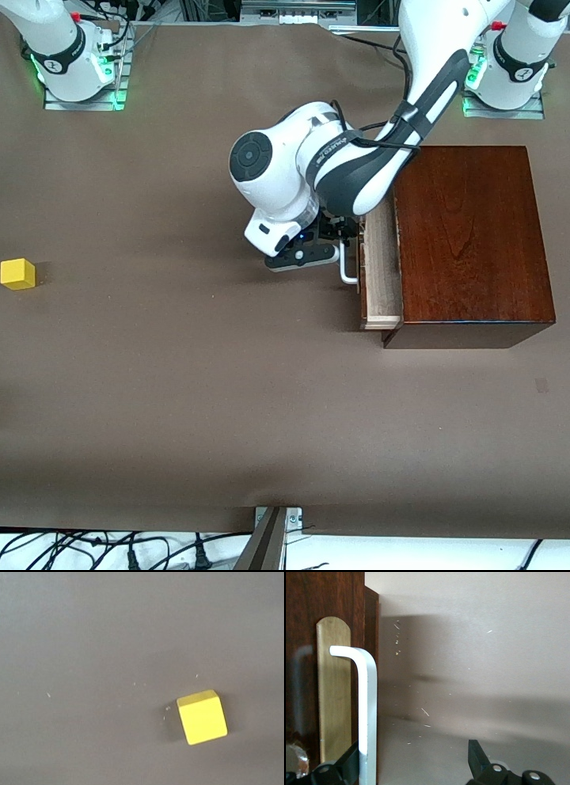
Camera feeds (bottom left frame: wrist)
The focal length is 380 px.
Tell me how wide the yellow block at column 201, row 717 is. Answer: 50 millimetres
